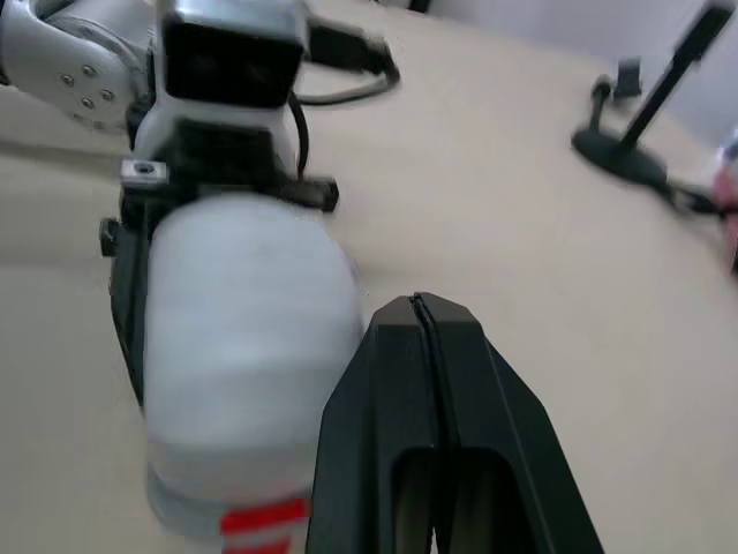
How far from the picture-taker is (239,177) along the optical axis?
0.16 m

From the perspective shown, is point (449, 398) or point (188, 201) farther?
point (188, 201)

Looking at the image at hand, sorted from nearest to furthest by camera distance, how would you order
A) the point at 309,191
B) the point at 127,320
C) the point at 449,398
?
1. the point at 449,398
2. the point at 127,320
3. the point at 309,191

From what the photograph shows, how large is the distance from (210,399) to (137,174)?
105 mm

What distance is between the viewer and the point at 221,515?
0.10 meters

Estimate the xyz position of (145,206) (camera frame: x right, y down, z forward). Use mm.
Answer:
(-76, -24, 150)

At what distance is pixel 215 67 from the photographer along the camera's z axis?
141 mm

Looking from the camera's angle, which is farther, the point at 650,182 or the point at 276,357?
the point at 650,182

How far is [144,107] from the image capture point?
19.7cm

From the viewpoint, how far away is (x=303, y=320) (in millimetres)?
98

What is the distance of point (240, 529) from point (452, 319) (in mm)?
72

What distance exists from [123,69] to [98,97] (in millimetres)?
21

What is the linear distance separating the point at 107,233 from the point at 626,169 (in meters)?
0.45

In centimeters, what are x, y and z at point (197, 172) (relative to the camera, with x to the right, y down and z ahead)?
(-6.0, -3.6, 15.3)

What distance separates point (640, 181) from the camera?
43.4 cm

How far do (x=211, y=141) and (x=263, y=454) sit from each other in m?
0.12

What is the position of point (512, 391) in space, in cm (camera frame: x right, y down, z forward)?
(2.1, 1.7, 6.6)

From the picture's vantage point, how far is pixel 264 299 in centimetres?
9.8

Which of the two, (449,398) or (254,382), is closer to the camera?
(449,398)

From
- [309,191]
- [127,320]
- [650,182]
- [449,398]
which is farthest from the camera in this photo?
[650,182]

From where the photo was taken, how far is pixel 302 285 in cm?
10.5

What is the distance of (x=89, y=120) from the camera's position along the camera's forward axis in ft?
0.71

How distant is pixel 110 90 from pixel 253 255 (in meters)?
0.16
